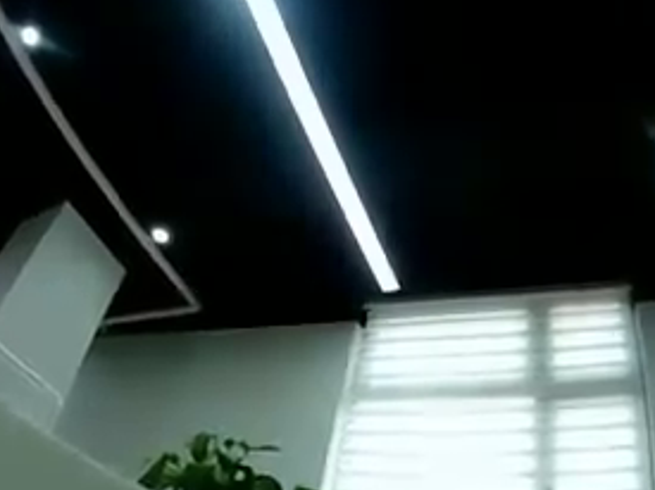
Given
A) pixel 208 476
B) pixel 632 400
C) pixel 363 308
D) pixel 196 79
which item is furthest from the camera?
pixel 363 308

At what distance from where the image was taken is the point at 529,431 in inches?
90.56

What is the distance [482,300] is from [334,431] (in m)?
1.219

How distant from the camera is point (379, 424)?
8.896 ft

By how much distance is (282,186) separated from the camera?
294.4 cm

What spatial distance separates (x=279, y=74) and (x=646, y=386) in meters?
2.303

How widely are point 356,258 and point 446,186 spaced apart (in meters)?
0.776

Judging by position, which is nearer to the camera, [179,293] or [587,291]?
[587,291]

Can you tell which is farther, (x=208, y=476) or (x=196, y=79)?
(x=196, y=79)

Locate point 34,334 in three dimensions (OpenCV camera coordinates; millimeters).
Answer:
(-1874, 481, 2771)

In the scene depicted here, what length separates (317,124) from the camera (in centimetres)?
216.5

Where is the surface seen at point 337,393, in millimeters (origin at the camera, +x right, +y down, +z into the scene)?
(40, 875, 2929)

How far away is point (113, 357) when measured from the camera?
13.385 ft

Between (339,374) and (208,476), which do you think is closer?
(208,476)

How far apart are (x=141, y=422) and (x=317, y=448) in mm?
1504

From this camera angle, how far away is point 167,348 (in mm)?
3870

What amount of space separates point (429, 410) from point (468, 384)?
0.855 ft

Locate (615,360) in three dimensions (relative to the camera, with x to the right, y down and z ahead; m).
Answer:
(1.532, 0.608, 2.358)

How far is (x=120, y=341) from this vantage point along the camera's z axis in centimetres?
422.0

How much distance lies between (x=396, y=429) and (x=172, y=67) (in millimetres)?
2329

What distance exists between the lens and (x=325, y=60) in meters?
2.366

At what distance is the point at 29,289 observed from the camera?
2785 millimetres

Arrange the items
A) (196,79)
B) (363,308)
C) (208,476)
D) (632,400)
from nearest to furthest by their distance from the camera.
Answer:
(208,476) → (632,400) → (196,79) → (363,308)
